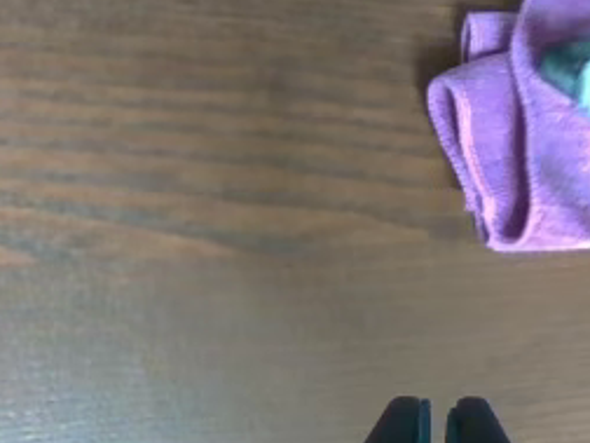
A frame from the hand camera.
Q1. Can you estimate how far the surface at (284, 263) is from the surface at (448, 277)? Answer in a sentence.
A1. The actual distance between the surface at (448, 277) and the surface at (284, 263) is close to 2.9 inches.

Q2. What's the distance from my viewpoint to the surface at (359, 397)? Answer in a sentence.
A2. Looking through the camera, the surface at (359, 397) is about 12.7 inches away.

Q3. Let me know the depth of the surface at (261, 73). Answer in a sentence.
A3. The estimated depth of the surface at (261, 73) from the camera is 13.2 inches.

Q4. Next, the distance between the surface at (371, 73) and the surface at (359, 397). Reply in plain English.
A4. Straight-line distance, the surface at (371, 73) to the surface at (359, 397): 5.6 inches.

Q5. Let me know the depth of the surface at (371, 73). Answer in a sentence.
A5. The distance from the camera to the surface at (371, 73) is 13.5 inches.

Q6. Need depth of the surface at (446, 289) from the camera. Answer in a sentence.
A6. The distance from the camera to the surface at (446, 289) is 13.2 inches.

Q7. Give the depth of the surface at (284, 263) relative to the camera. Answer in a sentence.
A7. In this image, the depth of the surface at (284, 263) is roughly 12.9 inches.

